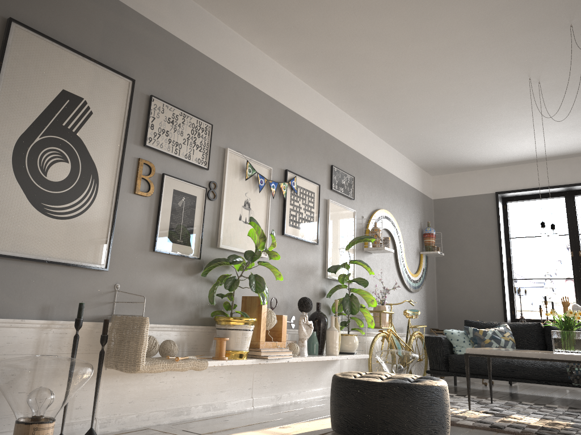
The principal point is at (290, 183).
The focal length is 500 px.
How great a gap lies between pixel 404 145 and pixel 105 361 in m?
4.85

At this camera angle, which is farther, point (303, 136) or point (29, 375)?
point (303, 136)

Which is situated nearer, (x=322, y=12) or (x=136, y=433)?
(x=136, y=433)

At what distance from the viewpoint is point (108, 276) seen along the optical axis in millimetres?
2962

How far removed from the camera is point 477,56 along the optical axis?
175 inches

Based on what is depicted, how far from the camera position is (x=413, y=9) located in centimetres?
384

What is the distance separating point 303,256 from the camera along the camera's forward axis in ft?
15.4

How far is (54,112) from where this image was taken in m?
2.79

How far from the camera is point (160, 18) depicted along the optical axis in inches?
140

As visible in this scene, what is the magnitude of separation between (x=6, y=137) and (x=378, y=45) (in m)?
3.01

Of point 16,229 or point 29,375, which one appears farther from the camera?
point 16,229

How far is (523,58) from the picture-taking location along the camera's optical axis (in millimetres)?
4454

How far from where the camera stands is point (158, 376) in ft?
10.4

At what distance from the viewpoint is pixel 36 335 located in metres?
2.57

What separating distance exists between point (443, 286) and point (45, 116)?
6.19m

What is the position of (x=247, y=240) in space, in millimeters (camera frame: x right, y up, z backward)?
(-347, -458, -4010)

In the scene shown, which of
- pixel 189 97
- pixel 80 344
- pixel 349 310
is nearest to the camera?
pixel 80 344

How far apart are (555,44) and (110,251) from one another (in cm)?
385

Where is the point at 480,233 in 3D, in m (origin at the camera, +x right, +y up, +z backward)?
(2.76, -0.72, -7.29)

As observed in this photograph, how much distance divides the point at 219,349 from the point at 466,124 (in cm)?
407

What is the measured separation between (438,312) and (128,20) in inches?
235

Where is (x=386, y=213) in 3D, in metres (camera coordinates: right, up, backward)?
(1.19, -0.38, -6.24)

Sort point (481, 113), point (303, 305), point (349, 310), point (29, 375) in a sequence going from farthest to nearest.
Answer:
1. point (481, 113)
2. point (349, 310)
3. point (303, 305)
4. point (29, 375)
